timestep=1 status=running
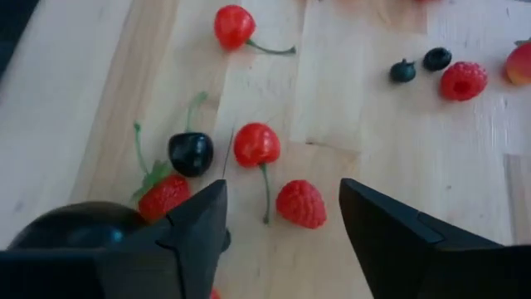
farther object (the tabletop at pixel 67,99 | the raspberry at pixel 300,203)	the tabletop
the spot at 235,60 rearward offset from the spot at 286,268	35 mm
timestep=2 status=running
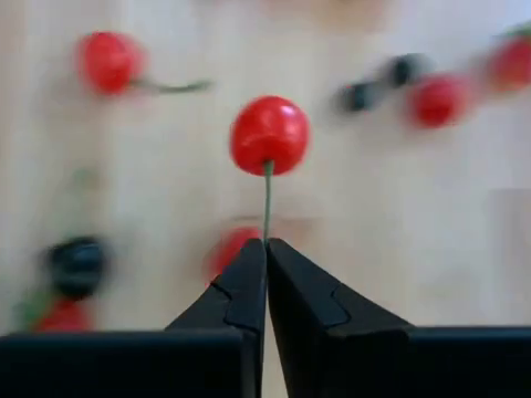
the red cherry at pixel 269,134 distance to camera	107 mm
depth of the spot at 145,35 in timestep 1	183 mm
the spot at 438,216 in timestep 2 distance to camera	170 mm
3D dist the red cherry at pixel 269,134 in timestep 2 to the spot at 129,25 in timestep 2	109 mm
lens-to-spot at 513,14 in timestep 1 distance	194 mm
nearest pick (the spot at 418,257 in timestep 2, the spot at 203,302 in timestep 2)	the spot at 203,302 in timestep 2
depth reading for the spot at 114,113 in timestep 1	166 mm
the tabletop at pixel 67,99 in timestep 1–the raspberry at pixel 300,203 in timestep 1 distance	156 mm
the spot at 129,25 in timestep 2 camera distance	166 mm
